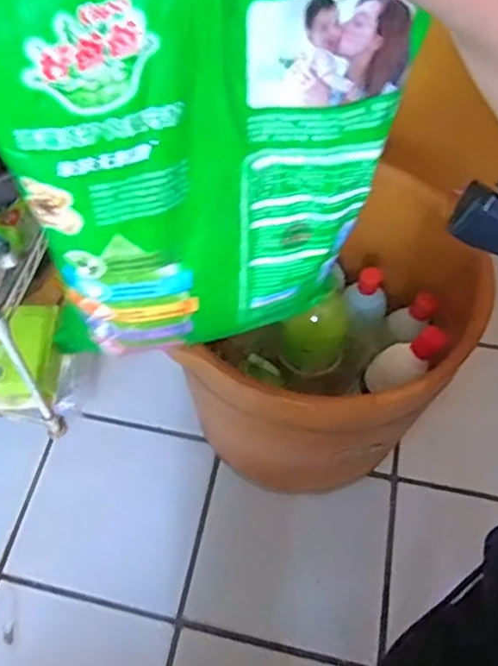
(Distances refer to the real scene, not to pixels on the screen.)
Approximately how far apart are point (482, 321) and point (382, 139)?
32.7cm

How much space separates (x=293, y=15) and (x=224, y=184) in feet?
0.332

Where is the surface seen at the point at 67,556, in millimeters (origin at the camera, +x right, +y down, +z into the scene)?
(-251, 309, 840)

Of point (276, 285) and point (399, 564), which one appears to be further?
point (399, 564)

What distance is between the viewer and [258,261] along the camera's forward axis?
0.454 meters

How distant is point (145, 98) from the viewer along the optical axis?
0.327m

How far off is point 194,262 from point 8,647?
64.1cm

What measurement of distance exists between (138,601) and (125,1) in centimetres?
73.8

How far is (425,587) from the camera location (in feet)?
2.576

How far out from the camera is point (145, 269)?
412mm

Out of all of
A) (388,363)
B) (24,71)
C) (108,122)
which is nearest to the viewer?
(24,71)

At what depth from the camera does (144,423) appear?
36.76 inches

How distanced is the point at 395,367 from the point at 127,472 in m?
0.407

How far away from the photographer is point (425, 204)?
2.478 feet

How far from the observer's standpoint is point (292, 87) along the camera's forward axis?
35.6 cm

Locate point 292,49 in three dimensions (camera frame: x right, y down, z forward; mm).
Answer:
(22, -149, 340)

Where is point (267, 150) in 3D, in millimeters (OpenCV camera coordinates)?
(10, -109, 386)

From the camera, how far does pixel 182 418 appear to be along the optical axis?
940mm

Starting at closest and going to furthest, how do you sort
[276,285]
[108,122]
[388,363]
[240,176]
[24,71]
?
[24,71]
[108,122]
[240,176]
[276,285]
[388,363]

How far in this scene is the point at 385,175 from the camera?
76.7 cm

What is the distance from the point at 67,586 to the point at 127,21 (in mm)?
745

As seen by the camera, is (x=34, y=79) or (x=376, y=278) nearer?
(x=34, y=79)

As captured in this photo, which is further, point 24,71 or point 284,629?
point 284,629
